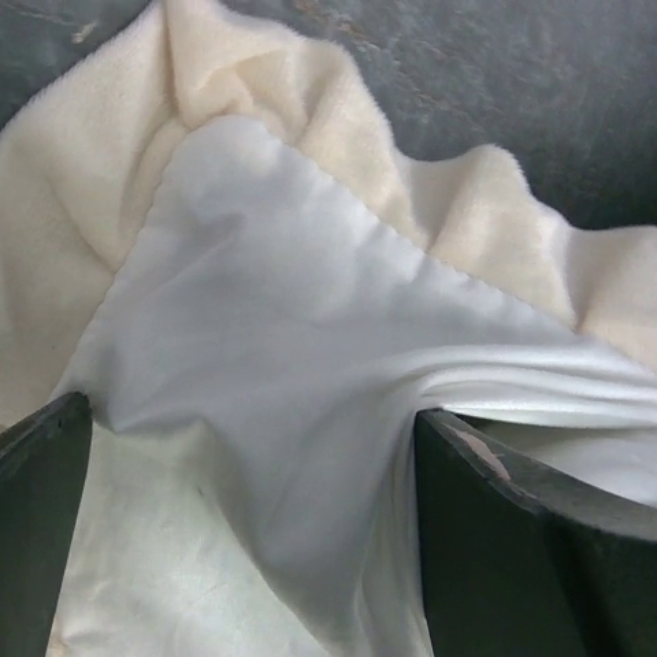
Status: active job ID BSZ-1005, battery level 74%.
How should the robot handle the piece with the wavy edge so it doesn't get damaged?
Grip it gently and lift slowly, so the fabric and its stitched seam aren't pulled or torn.
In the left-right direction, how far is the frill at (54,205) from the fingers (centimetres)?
Approximately 4.3 cm left.
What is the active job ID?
The active job ID is BSZ-1005.
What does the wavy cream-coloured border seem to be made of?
It looks like a soft, fuzzy plush or fleece fabric.
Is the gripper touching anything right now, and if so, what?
Yes, its dark fingers appear to be touching the smooth white fabric with the cream border.
